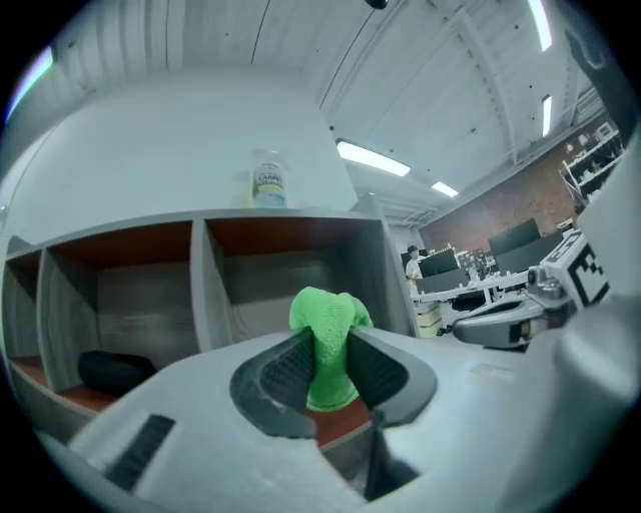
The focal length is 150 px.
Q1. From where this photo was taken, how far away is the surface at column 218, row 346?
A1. 4.6 in

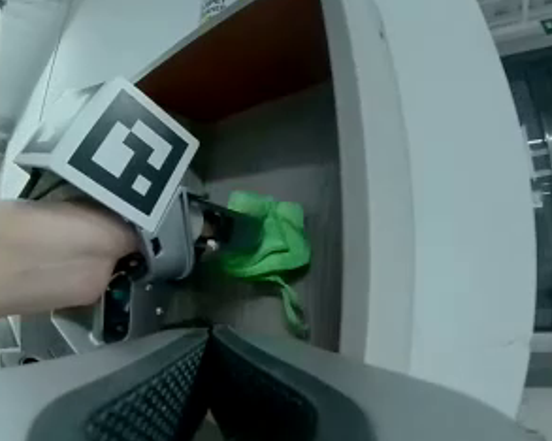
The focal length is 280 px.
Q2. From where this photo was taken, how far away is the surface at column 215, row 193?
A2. 14.1 in

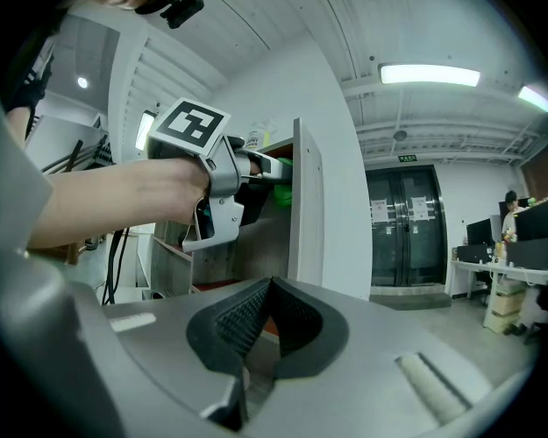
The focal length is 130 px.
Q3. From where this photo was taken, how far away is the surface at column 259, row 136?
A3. 12.9 in

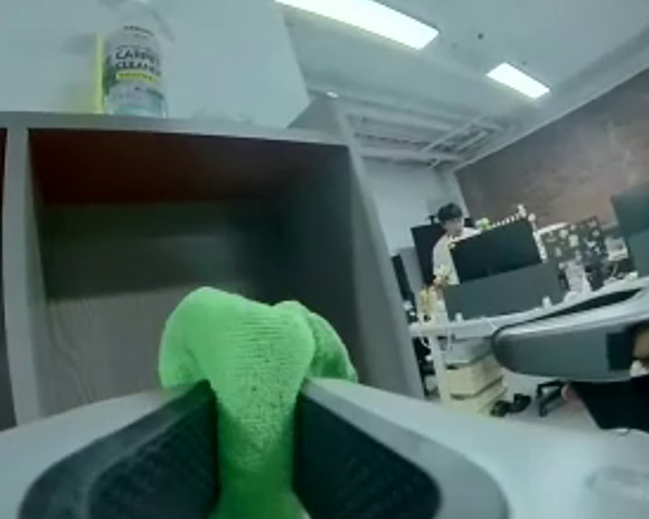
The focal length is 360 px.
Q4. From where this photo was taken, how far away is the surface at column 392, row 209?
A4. 185.1 in

